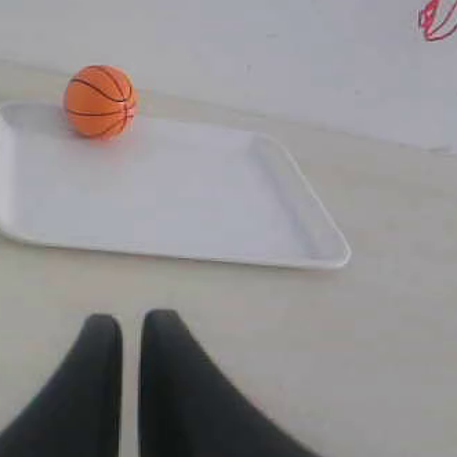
### Relative to my fingertips, how far to the side is the tray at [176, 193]?
A: right: 3 centimetres B: left: 3 centimetres
A

### Is the closest approach of the TCP's axis to the ball within 3 centimetres?
A: Yes B: No
B

